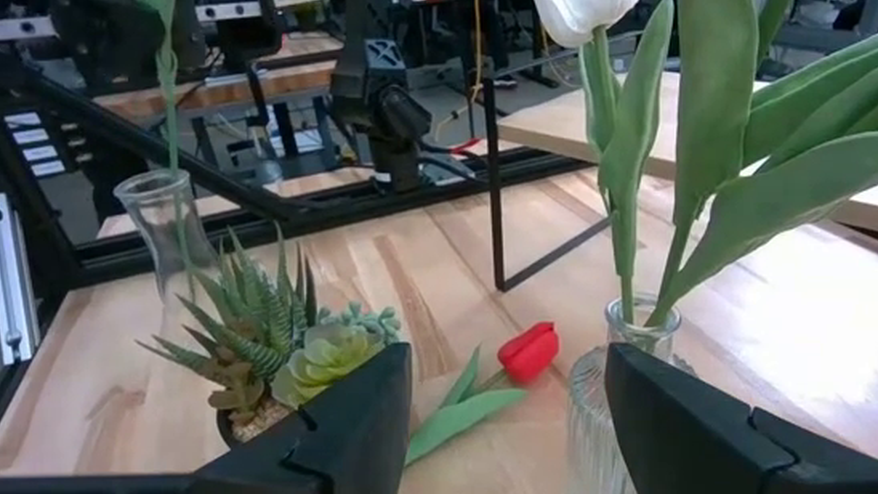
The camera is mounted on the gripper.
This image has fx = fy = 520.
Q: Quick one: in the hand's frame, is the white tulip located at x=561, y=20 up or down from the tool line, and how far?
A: up by 77 mm
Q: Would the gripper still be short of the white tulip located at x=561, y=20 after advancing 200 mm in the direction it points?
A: nope
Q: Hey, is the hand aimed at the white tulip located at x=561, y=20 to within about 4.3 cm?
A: nope
